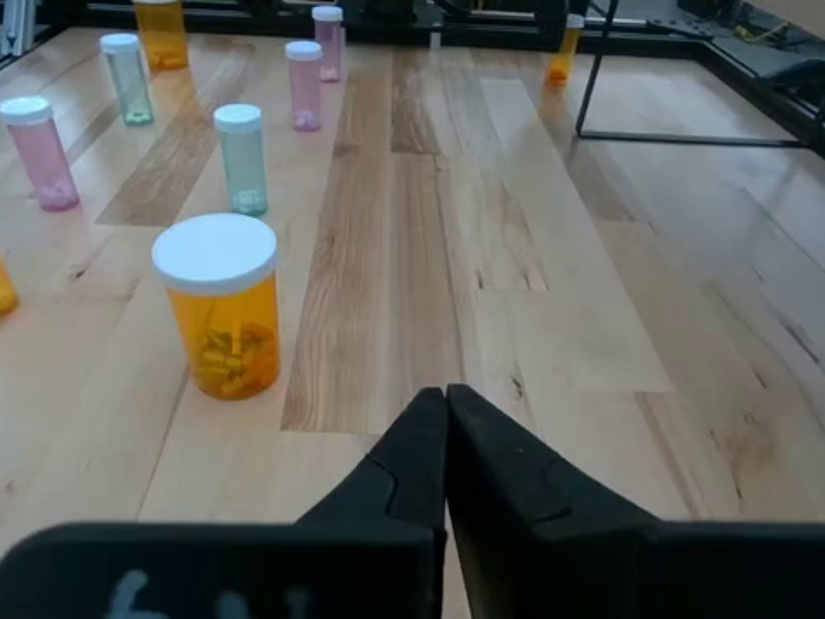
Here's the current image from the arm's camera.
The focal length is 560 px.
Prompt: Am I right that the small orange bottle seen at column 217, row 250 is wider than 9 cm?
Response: no

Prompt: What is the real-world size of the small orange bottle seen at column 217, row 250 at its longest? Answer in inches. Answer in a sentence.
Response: The physical length of the small orange bottle seen at column 217, row 250 comes to roughly 3.0 in.

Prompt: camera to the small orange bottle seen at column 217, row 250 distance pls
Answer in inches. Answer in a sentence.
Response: Looking through the camera, the small orange bottle seen at column 217, row 250 is about 8.1 in away.

